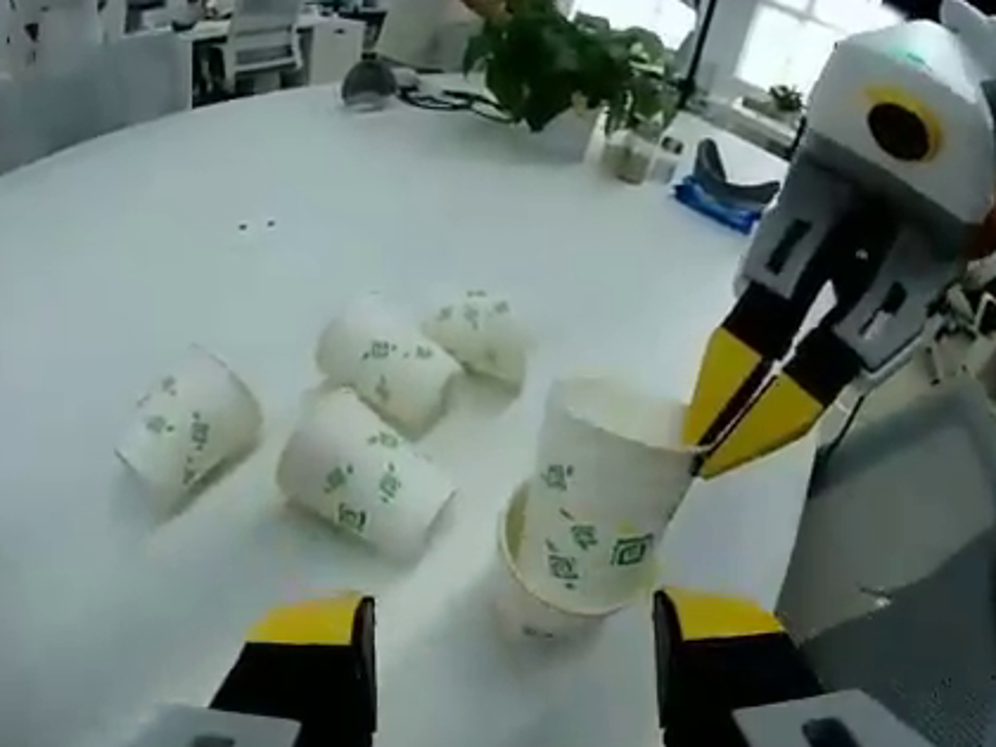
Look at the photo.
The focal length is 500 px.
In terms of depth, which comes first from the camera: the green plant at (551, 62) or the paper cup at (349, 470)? the paper cup
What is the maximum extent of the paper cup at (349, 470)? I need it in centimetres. 8.5 centimetres
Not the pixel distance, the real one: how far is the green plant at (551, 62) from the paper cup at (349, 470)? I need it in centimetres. 69.1 centimetres
